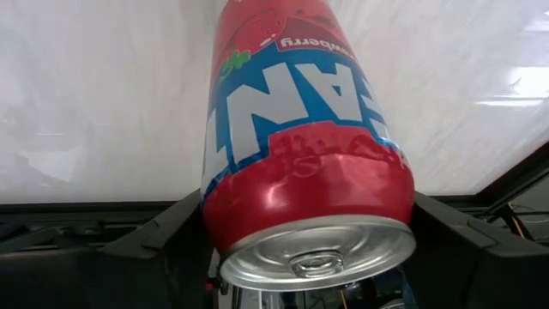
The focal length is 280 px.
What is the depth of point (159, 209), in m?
0.270
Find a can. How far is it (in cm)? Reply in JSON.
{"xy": [307, 189], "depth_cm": 6.3}
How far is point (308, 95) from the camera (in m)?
0.075
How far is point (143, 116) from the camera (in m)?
0.190
